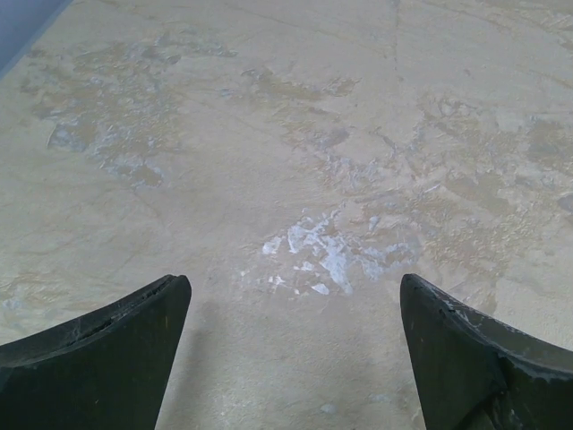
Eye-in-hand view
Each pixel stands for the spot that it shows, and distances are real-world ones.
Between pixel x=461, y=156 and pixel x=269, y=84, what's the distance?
12.7 cm
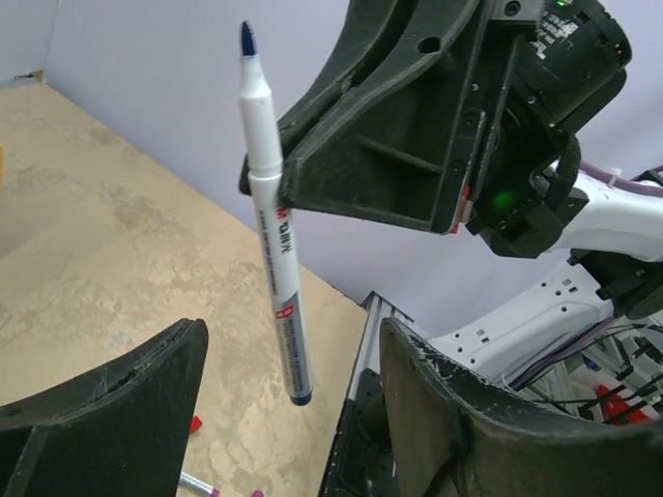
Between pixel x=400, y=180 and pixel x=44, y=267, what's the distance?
48.6 cm
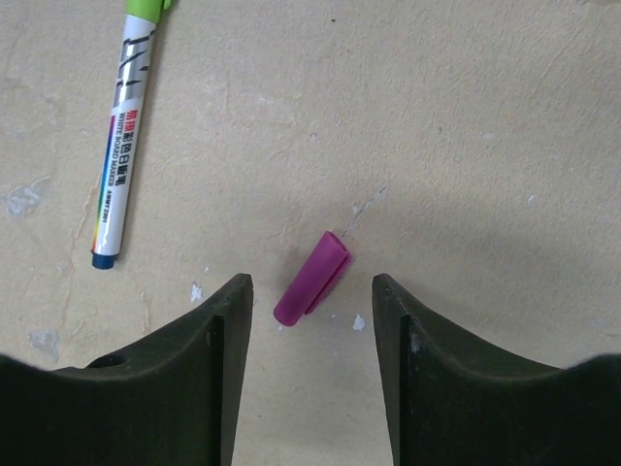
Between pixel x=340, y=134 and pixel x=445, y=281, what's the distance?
7.0 cm
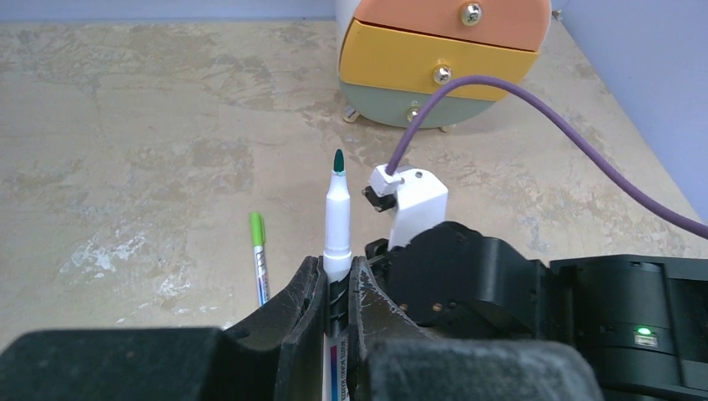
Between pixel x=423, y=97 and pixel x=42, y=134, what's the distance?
45.2 cm
